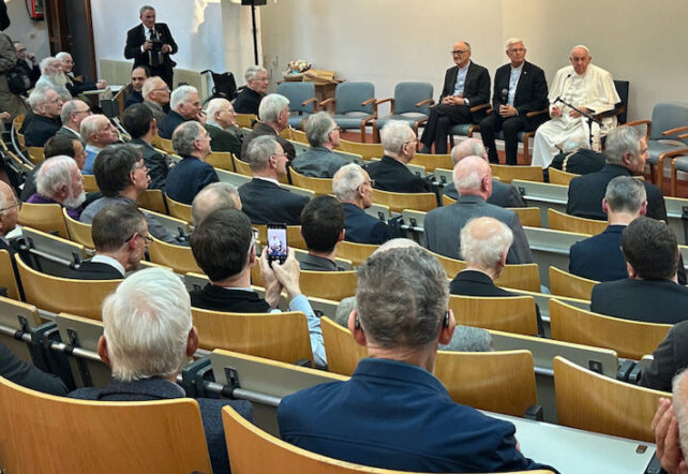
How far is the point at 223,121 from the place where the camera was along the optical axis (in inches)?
326

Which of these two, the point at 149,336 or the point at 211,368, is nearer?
the point at 149,336

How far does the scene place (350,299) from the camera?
10.8ft

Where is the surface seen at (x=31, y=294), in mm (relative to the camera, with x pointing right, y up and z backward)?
(-1306, -240, -3778)

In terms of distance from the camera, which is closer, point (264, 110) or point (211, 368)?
point (211, 368)

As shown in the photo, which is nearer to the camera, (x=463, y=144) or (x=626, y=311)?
(x=626, y=311)

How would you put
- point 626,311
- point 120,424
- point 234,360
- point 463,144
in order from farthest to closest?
point 463,144 → point 626,311 → point 234,360 → point 120,424

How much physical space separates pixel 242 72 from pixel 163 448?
11054 mm

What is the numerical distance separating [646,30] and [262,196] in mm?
6016

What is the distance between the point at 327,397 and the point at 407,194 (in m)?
3.94

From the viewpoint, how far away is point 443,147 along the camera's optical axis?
10.2 metres

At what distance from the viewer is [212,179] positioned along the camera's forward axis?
19.7 feet

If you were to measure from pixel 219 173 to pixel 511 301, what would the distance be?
390 cm

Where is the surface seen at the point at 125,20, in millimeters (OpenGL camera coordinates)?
(-3311, 3279, -13738)

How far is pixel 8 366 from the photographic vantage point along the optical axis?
2792mm

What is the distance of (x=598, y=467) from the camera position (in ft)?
7.21

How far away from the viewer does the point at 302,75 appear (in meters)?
13.0

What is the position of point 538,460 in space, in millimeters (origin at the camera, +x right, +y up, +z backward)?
(478, -549, -2248)

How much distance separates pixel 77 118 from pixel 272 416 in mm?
5308

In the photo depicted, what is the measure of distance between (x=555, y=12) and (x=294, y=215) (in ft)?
21.5

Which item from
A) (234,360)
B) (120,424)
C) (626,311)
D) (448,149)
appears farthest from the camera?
(448,149)

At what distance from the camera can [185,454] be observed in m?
2.07

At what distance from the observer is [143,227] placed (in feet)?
12.9
